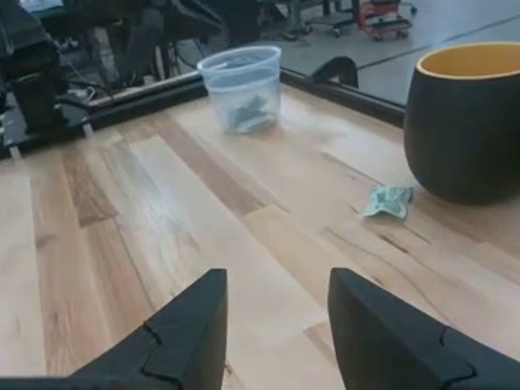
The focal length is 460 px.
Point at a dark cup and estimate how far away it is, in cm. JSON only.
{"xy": [481, 102], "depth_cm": 30.7}
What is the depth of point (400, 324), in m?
0.08
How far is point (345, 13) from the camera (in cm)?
393.4
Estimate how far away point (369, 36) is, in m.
3.84
